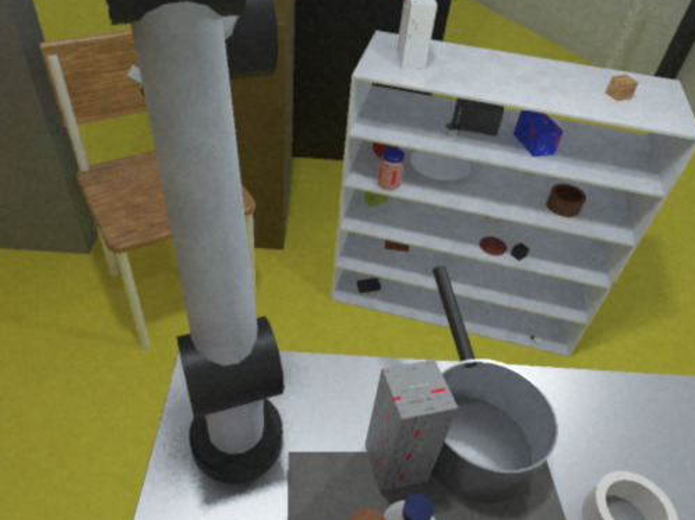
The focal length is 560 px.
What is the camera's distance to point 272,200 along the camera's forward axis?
2021 mm

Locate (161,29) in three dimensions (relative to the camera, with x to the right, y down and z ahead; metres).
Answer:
(-0.147, -0.182, 0.438)

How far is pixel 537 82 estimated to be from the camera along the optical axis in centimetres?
149.1

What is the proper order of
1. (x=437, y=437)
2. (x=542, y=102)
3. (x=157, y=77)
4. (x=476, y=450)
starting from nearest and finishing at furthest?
(x=157, y=77), (x=437, y=437), (x=476, y=450), (x=542, y=102)

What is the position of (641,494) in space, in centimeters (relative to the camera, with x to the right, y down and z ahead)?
(38.9, 31.1, 75.4)

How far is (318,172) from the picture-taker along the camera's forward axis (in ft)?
8.518

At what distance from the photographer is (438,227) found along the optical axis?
182.7 cm

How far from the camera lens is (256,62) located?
21.48 inches

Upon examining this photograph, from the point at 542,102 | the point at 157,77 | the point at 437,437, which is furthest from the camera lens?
the point at 542,102

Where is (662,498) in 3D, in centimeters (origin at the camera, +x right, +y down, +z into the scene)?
(40.5, 30.8, 73.2)

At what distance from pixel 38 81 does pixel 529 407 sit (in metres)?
1.621

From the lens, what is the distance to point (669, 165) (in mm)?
1478

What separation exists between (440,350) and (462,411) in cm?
106.3

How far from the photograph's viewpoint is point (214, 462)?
28.41 inches

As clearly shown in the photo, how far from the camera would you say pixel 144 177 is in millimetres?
1700

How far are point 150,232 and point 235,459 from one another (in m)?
0.954

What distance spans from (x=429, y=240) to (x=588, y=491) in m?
1.070

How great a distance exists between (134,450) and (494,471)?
3.900 ft

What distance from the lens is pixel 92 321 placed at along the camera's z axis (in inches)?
73.00

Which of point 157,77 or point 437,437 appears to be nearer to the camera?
point 157,77

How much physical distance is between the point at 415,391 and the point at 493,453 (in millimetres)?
237
